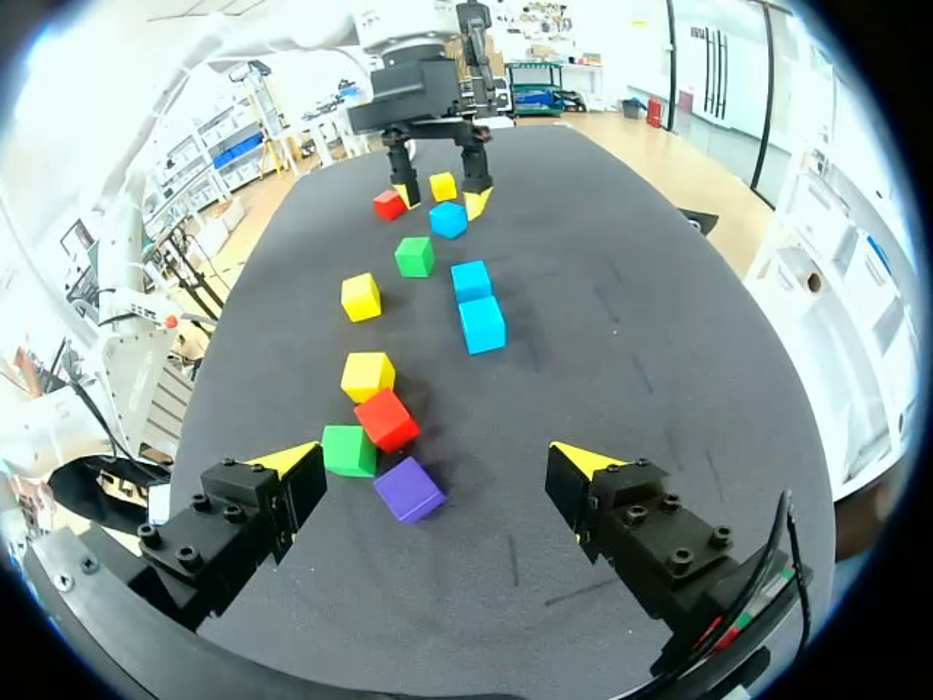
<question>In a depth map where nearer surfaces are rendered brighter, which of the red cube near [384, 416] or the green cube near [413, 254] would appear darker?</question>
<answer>the green cube</answer>
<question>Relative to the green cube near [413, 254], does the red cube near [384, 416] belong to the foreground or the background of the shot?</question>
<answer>the foreground</answer>
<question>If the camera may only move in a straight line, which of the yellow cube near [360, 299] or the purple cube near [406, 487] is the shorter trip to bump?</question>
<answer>the purple cube</answer>
